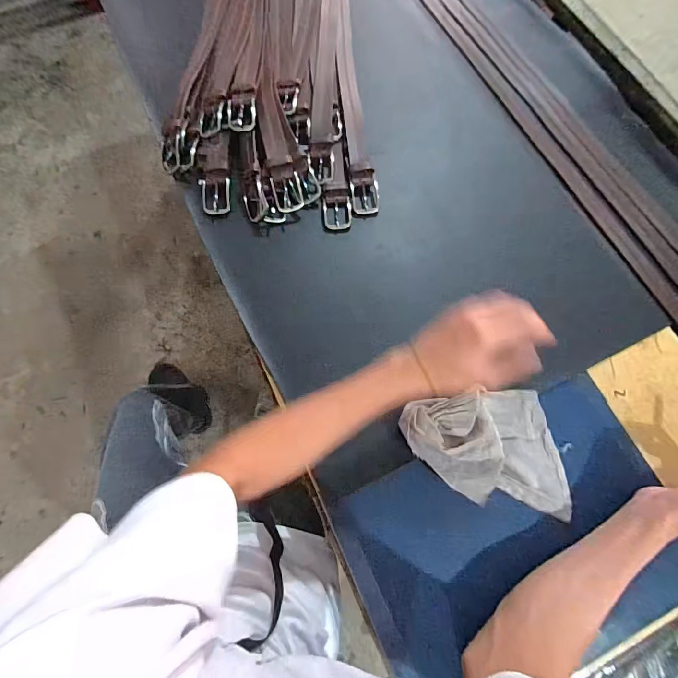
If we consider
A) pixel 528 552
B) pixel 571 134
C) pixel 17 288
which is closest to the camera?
pixel 528 552

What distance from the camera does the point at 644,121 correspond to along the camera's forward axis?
2.193 ft

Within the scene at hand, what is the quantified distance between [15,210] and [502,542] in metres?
2.094

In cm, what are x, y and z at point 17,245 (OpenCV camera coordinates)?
(-131.8, -38.1, 149.7)

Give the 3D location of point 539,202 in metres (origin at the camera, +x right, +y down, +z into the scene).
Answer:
(0.327, -0.223, 0.601)

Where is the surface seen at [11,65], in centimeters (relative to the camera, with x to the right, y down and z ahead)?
(-166.2, -138.9, 186.5)

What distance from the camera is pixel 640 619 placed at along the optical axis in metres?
0.426

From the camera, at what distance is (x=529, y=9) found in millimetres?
772

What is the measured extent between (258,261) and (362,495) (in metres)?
0.358

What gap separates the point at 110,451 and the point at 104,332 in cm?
87.1

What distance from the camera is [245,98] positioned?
59.5 cm

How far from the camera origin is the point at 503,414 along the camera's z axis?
1.579 ft

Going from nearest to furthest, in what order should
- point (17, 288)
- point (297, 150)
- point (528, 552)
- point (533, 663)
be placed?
point (533, 663), point (528, 552), point (297, 150), point (17, 288)

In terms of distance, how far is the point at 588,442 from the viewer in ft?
1.577

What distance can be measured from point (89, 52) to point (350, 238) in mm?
2124

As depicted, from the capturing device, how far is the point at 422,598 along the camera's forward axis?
1.413 ft

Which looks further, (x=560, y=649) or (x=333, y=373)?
(x=333, y=373)

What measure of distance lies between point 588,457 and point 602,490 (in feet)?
0.134

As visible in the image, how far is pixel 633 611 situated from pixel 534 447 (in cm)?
20.5

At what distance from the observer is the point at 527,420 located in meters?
0.481

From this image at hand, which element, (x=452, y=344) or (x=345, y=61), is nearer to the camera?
(x=452, y=344)

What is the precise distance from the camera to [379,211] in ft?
1.941

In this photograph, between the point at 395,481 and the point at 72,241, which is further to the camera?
the point at 72,241
